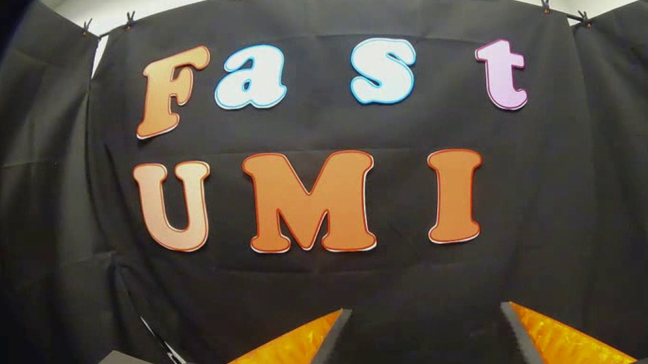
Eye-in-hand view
distance camera to the spot at pixel (385, 59) (inches) ... 34.0
viewer distance to the spot at pixel (409, 259) (inches) ... 34.2
depth at the spot at pixel (442, 85) (inches) ... 33.4
camera-to-spot at pixel (219, 222) distance (inches) ... 36.0
3D distance between the spot at pixel (363, 140) and the spot at pixel (442, 85) (inches) ... 12.5
